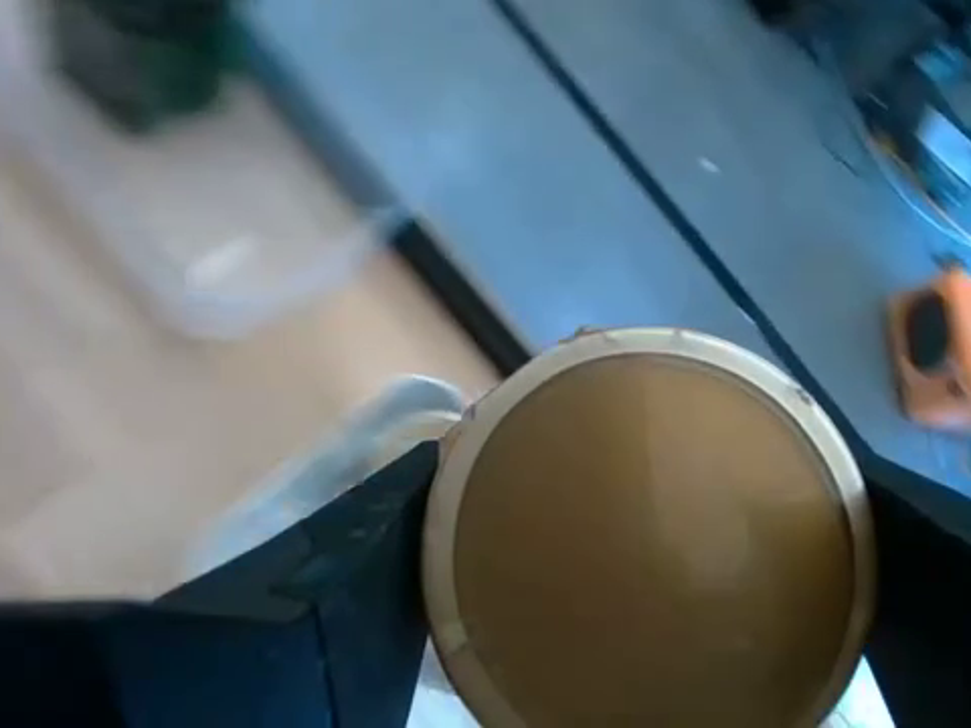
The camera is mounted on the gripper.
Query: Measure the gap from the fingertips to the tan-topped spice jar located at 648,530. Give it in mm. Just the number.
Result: 26
